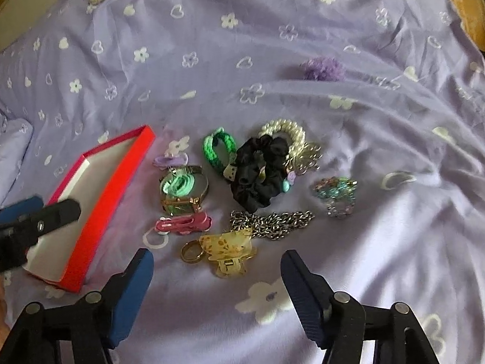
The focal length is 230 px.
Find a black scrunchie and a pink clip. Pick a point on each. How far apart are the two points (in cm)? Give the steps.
Black scrunchie: pixel (252, 193), depth ~ 20.4 cm
Pink clip: pixel (189, 223), depth ~ 21.9 cm
Gap across the image ~ 6.6 cm
Depth gap = 21.9 - 20.4 = 1.5 cm
Total distance = sqrt(gap across the image**2 + depth gap**2) = sqrt(6.6**2 + 1.5**2) = 6.8 cm
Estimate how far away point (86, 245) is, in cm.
22.6
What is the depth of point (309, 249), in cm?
16.0
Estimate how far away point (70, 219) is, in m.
0.14
